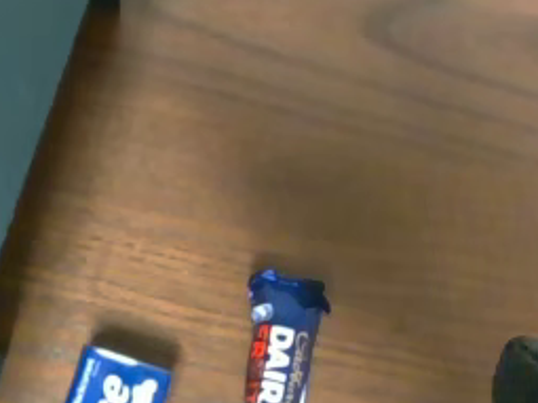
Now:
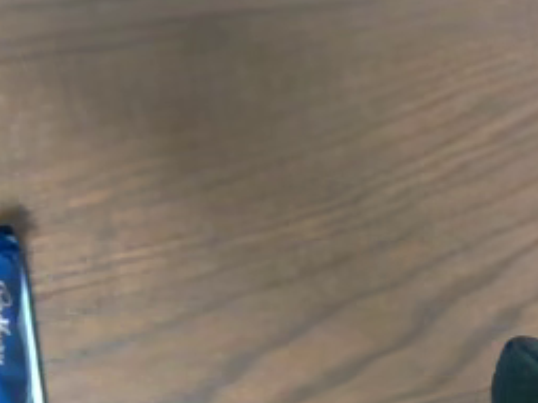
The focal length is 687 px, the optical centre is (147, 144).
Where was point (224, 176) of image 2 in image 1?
[523, 322]
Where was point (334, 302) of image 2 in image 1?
out of view
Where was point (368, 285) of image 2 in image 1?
out of view
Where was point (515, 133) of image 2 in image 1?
out of view
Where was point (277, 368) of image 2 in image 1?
out of view
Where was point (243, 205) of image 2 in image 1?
hidden
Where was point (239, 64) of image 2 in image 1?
out of view
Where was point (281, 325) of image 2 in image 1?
out of view
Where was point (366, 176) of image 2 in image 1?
out of view
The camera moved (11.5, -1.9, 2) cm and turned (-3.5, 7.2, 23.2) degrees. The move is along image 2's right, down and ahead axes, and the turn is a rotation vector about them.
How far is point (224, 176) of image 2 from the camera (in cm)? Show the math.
Match in image 1: (523, 322)
Lens distortion: small
Corrected for the turn = (523, 322) rotated by (3.5, -7.2, -23.2) degrees = (445, 135)
Parallax in x = 445 - 224 = 221 px
Pixels from centre = 445 - 147 = 298 px
Depth = (focal length · move right - pixels from centre · move ahead) / parallax = (687 · 11.5 - 298 · 2) / 221 = (7900.5 - 596) / 221 = 7304.5 / 221 = 33.1 cm
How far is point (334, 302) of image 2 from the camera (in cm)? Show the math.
Match in image 1: out of view, so can't triangulate
Depth by eye ≈ 30.5 cm
